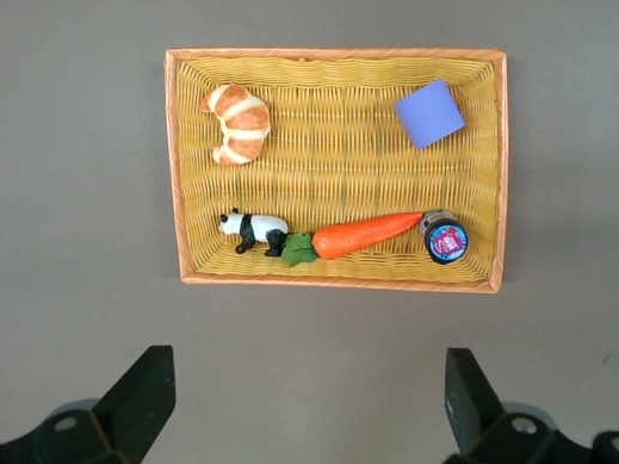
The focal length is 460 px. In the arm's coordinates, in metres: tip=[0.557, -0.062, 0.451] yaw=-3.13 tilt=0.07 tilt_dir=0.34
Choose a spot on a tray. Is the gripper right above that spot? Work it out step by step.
Tray: at (495, 171)
Where the gripper would land: (353, 210)
Gap right in the picture ≈ 0.169 m
Gap up in the picture ≈ 0.052 m
Picture right, in the arm's axes = (cos(yaw), sin(yaw)) = (cos(-3.13), sin(-3.13)) = (-1.000, -0.012)
Picture up, in the arm's axes = (-sin(yaw), cos(yaw)) = (0.012, -1.000)
Move = gap right × picture right + gap up × picture up = 0.169 × (-1.000, -0.012) + 0.052 × (0.012, -1.000) = (-0.168, -0.054) m
New position = tip + move = (0.557, -0.062) + (-0.168, -0.054) = (0.389, -0.116) m
Length of the move = √((-0.168)² + (-0.054)²) = 0.176 m
Lined up (within 0.02 m)? 0.176 ≥ 0.02, so no
